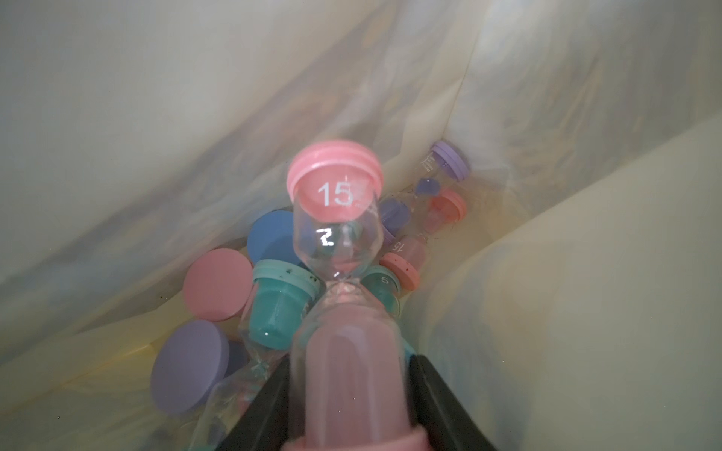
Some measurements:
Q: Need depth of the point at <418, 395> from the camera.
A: That's 8.0 centimeters.
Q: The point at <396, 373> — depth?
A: 7.4 centimeters from the camera.
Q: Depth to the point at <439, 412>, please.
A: It's roughly 6.6 centimeters from the lens.
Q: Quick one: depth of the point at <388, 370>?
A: 7.3 centimeters, roughly.
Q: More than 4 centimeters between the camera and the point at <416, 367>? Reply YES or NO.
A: YES
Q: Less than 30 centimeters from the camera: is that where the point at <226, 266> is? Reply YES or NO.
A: YES
